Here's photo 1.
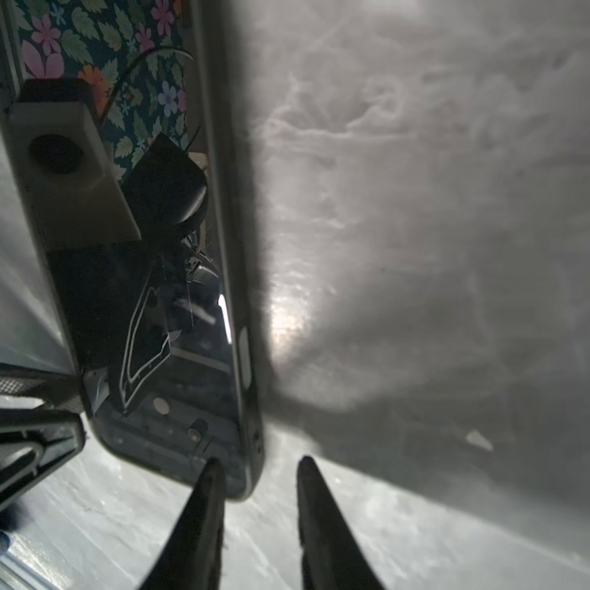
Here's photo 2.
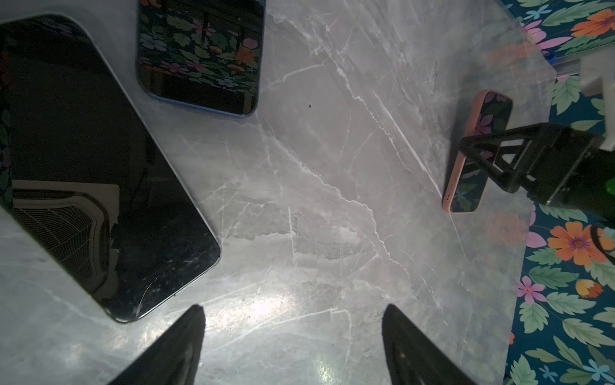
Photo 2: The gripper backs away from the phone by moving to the right.
